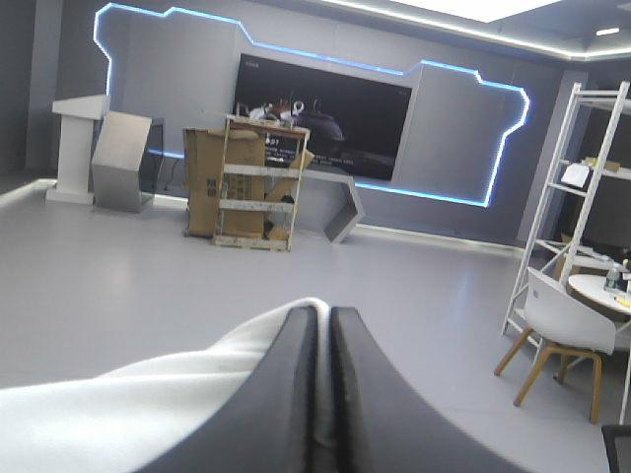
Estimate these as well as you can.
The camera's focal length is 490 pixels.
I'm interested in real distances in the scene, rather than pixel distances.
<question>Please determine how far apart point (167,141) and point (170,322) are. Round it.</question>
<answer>271 cm</answer>
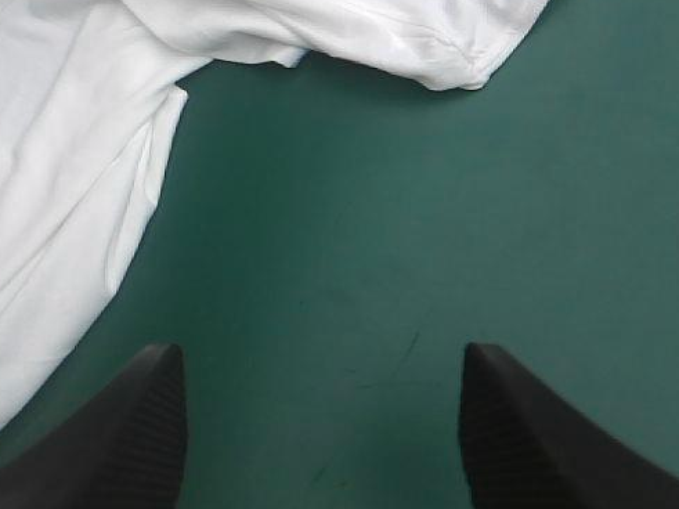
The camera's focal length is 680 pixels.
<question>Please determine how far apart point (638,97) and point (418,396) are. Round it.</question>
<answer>21 cm</answer>
